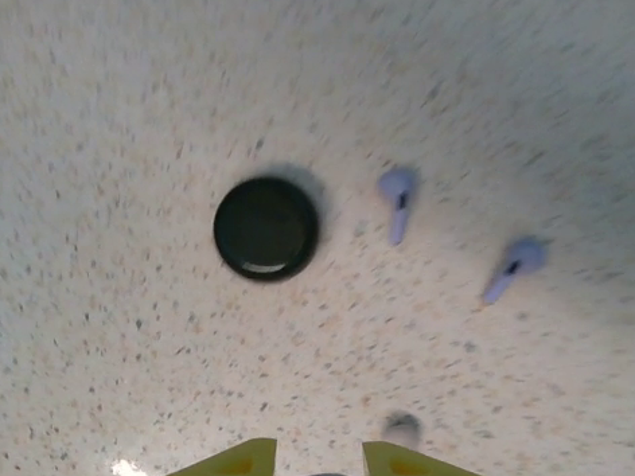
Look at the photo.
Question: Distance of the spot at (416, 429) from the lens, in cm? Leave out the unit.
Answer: 23

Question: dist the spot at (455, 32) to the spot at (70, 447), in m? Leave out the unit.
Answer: 0.27

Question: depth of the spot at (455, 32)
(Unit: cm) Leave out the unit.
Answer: 25

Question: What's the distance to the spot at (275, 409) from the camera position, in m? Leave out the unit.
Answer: 0.24

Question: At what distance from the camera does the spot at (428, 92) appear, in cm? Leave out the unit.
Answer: 25

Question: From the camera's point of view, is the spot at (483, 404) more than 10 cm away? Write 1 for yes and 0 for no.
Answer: 1

